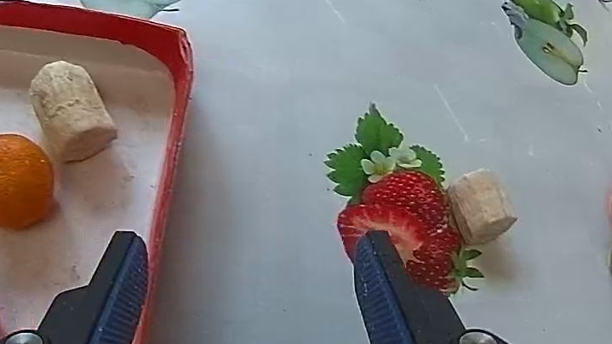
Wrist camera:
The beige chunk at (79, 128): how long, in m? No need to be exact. 0.04
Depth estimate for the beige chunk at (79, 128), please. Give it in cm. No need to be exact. 19
